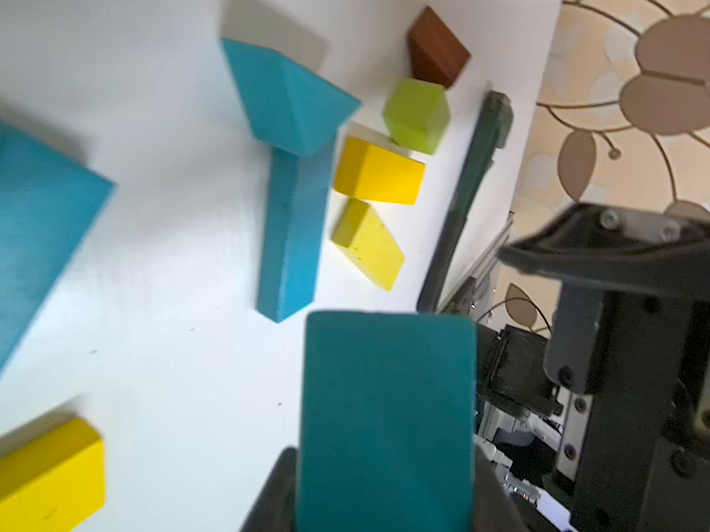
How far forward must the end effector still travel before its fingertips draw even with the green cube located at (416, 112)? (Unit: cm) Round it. 20 centimetres.
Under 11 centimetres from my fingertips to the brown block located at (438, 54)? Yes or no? No.
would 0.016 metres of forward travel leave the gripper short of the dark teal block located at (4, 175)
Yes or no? Yes.
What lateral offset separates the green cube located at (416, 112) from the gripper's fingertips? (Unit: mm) Right: 20 millimetres.
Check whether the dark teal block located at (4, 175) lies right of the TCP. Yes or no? No.
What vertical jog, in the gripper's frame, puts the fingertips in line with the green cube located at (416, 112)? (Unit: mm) Up: 23 millimetres.
